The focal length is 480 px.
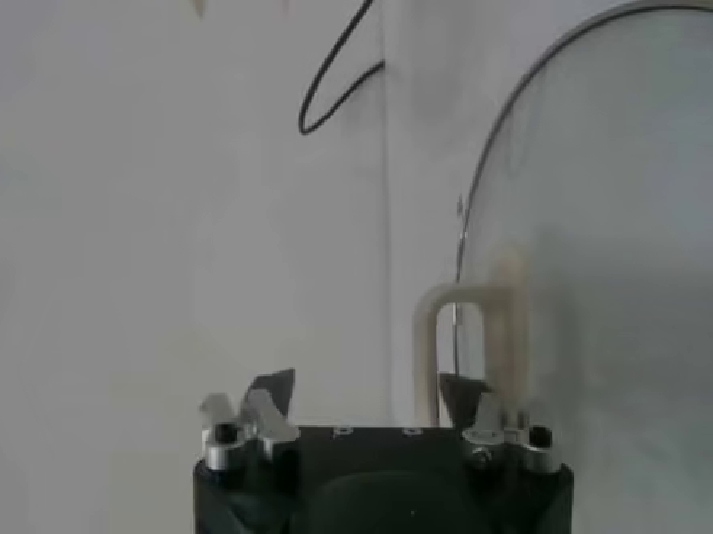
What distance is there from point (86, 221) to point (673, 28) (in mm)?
600

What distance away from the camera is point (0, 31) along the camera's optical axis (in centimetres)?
54.9

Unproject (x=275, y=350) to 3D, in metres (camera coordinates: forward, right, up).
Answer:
(0.608, -0.104, -0.106)

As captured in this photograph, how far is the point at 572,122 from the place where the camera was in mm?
202

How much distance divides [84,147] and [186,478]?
42.7 centimetres

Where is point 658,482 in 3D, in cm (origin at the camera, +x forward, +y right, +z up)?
(16.0, 10.1, -7.2)

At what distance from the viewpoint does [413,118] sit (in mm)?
476

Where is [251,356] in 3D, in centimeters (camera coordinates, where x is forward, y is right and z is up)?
(60.4, -13.3, -11.3)

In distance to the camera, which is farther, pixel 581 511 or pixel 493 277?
pixel 493 277

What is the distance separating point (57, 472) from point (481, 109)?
2.064 feet

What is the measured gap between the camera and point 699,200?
14.3 centimetres

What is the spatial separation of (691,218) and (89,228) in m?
0.604

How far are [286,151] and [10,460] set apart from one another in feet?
1.673

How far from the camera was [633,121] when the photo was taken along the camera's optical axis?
16.7 centimetres

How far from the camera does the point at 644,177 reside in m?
0.164

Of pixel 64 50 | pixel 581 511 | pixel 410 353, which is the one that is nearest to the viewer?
pixel 581 511

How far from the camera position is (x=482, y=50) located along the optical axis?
30.3cm

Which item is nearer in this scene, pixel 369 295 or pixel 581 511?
pixel 581 511

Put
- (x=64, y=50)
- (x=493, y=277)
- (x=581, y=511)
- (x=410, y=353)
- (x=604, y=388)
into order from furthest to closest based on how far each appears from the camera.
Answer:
1. (x=64, y=50)
2. (x=410, y=353)
3. (x=493, y=277)
4. (x=581, y=511)
5. (x=604, y=388)

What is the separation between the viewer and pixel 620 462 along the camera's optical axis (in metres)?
0.177

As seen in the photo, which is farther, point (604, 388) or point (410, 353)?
point (410, 353)

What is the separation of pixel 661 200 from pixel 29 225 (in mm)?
640

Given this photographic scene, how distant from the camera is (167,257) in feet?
1.926
